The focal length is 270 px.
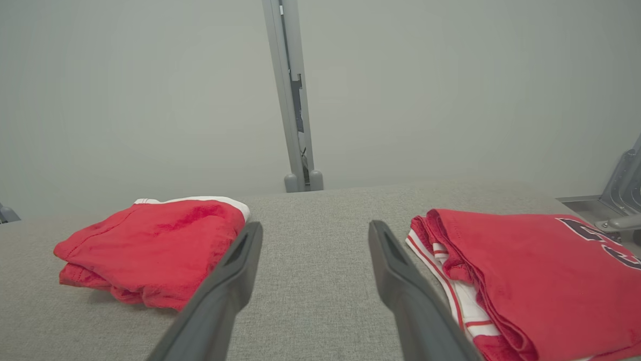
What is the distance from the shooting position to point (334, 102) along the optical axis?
673mm

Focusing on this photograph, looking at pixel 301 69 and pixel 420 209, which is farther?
pixel 301 69

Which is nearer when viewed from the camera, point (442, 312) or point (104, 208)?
point (442, 312)

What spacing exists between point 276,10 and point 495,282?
61.7 cm

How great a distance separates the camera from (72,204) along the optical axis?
0.769 m

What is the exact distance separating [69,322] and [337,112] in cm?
61.7

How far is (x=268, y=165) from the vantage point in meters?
0.743

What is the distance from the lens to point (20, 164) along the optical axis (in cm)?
69.5

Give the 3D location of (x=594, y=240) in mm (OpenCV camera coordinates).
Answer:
(256, 56, 246)

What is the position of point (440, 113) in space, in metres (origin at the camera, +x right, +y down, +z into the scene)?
(0.307, -0.172, 0.695)

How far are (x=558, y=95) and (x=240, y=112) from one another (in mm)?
808

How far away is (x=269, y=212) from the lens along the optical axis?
1.233 feet

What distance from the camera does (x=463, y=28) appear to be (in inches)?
23.55

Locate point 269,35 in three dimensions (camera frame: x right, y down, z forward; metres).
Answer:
(-0.113, -0.321, 0.588)

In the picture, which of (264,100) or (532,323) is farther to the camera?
(264,100)

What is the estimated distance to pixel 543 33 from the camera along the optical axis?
0.605 m

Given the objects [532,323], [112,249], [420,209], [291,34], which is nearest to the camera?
[532,323]

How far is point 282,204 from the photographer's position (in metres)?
0.393

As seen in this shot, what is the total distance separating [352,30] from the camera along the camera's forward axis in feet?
1.947

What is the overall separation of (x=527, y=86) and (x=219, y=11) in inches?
29.46

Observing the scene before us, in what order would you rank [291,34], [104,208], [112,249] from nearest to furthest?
[112,249], [291,34], [104,208]

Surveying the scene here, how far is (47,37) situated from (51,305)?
63.4 cm

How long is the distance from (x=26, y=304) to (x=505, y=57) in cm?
94.3
